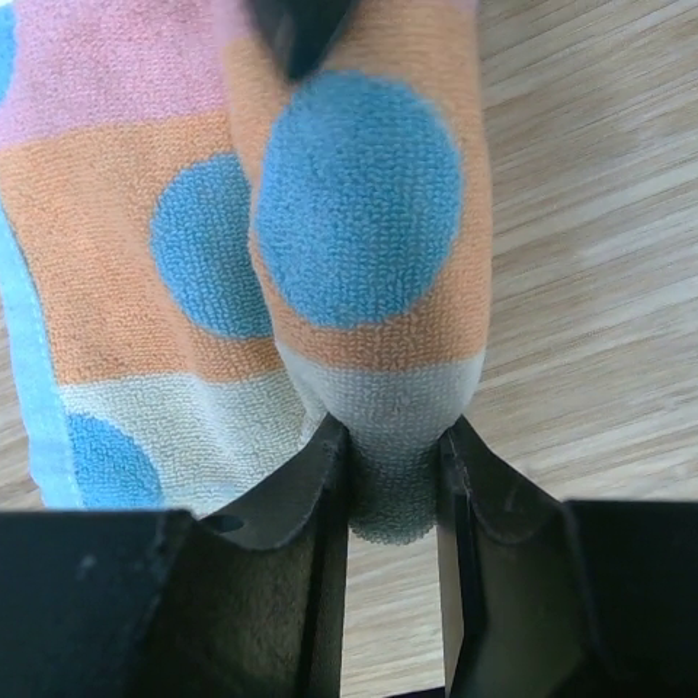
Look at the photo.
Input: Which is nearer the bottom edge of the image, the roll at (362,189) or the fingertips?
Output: the fingertips
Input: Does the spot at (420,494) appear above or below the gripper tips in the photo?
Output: below
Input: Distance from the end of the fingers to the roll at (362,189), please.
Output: 6.8 centimetres
